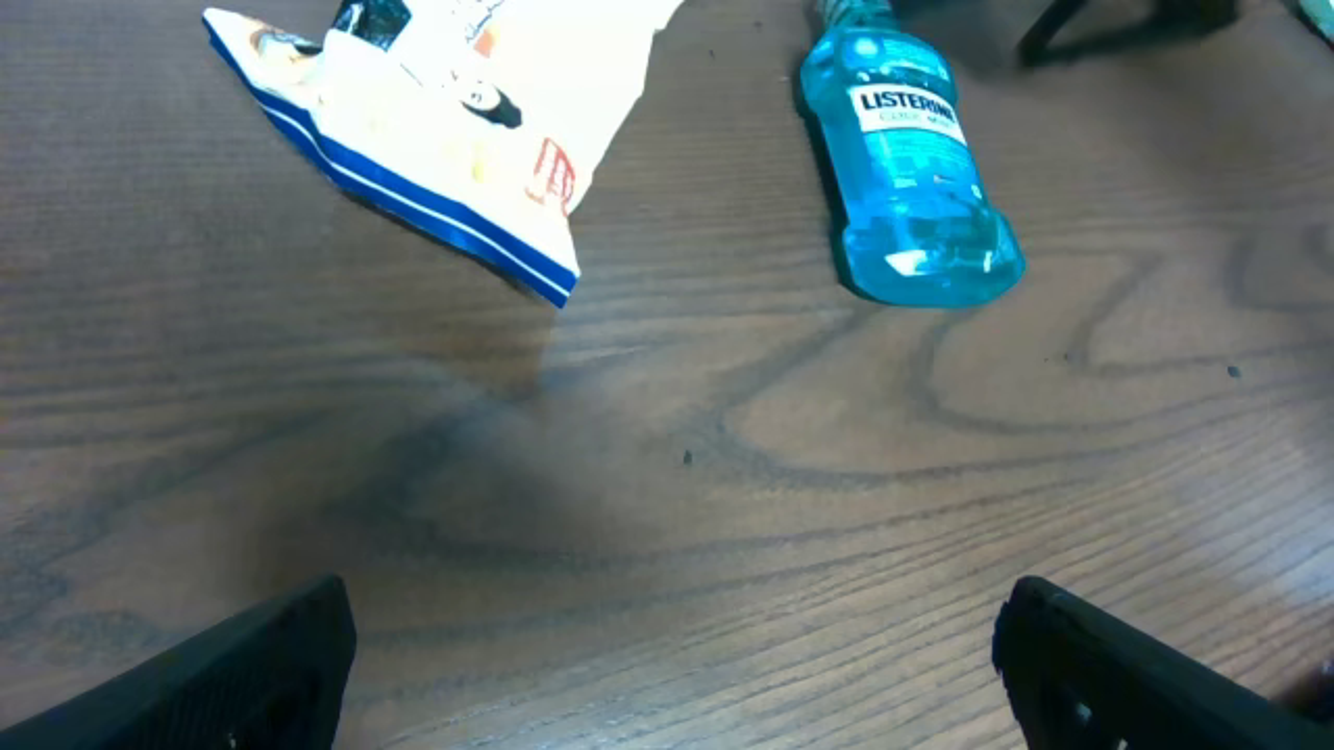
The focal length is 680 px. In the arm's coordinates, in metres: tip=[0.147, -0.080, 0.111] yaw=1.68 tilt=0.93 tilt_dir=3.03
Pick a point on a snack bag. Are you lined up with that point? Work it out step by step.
Snack bag: at (451, 126)
Where the gripper would land if lowered vertically: (551, 654)
Offset right in the picture ≈ -0.050 m
Offset up in the picture ≈ 0.144 m
Picture right, in the arm's axes = (cos(yaw), sin(yaw)) = (cos(1.68), sin(1.68)) = (-0.109, 0.994)
Picture up, in the arm's axes = (-sin(yaw), cos(yaw)) = (-0.994, -0.109)
Move = offset right * picture right + offset up * picture up = -0.050 * (-0.109, 0.994) + 0.144 * (-0.994, -0.109) = (-0.138, -0.065) m
Target = tip + move = (0.147, -0.080) + (-0.138, -0.065) = (0.009, -0.145) m
Distance to move = sqrt((-0.138)^2 + (-0.065)^2) = 0.153 m
Lined up (within 0.02 m)? 0.153 >= 0.02, so no
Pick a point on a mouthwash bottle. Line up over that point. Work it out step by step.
Mouthwash bottle: at (899, 169)
Where the gripper would land if lowered vertically: (551, 654)
Offset right in the picture ≈ 0.117 m
Offset up in the picture ≈ 0.181 m
Picture right, in the arm's axes = (cos(yaw), sin(yaw)) = (cos(1.68), sin(1.68)) = (-0.109, 0.994)
Picture up, in the arm's axes = (-sin(yaw), cos(yaw)) = (-0.994, -0.109)
Move = offset right * picture right + offset up * picture up = 0.117 * (-0.109, 0.994) + 0.181 * (-0.994, -0.109) = (-0.193, 0.097) m
Target = tip + move = (0.147, -0.080) + (-0.193, 0.097) = (-0.046, 0.017) m
Distance to move = sqrt((-0.193)^2 + 0.097^2) = 0.216 m
Lined up before the move (within 0.02 m)? 0.216 >= 0.02, so no
